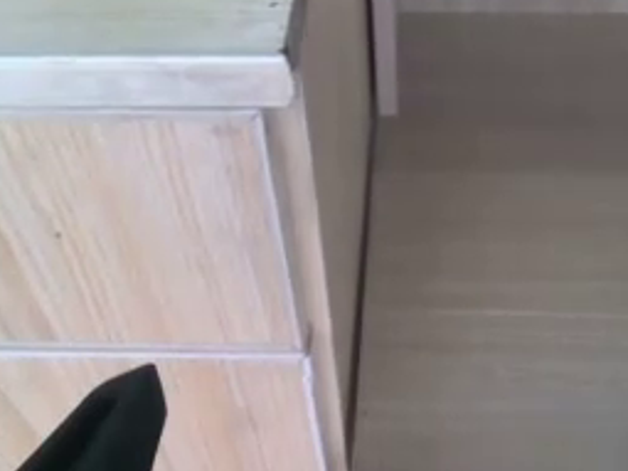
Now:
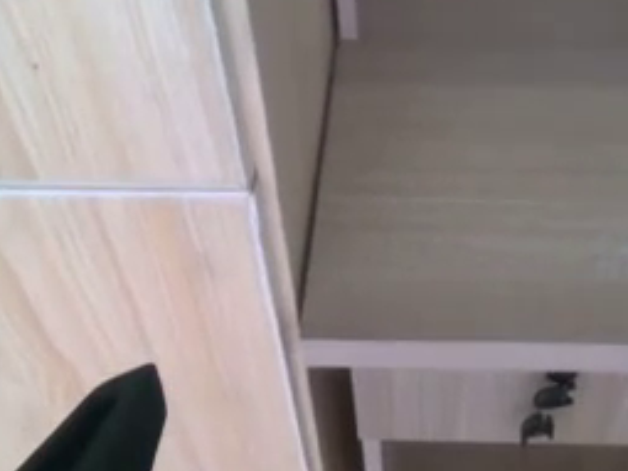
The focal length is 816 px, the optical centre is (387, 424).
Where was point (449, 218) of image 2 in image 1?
[511, 336]
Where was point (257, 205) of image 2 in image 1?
[311, 364]
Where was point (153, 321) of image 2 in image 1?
[185, 466]
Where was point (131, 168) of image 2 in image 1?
[167, 332]
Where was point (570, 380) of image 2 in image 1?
out of view
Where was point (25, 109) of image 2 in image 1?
[45, 276]
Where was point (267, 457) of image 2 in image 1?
out of view
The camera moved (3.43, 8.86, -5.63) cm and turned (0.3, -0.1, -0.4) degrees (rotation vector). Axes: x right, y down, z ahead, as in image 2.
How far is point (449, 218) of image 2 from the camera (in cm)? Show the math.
Match in image 1: (511, 336)
Lens distortion: small
Corrected for the turn = (511, 336) rotated by (-0.3, 0.1, 0.4) degrees = (513, 341)
Parallax in y = 341 - 218 = 123 px
Pixels from centre = 341 - 424 = -83 px
Depth = (focal length · move down - pixels from centre · move ahead) / parallax = (816 · 8.86 - (-83) · (-5.63)) / 123 = (7229.76 - 467.29) / 123 = 6762.47 / 123 = 55.0 cm
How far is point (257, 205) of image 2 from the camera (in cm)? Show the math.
Match in image 1: (311, 364)
Lens distortion: small
Corrected for the turn = (311, 364) rotated by (-0.3, 0.1, 0.4) degrees = (313, 368)
Parallax in y = 368 - 205 = 163 px
Pixels from centre = 368 - 424 = -56 px
Depth = (focal length · move down - pixels from centre · move ahead) / parallax = (816 · 8.86 - (-56) · (-5.63)) / 163 = (7229.76 - 315.28) / 163 = 6914.48 / 163 = 42.4 cm
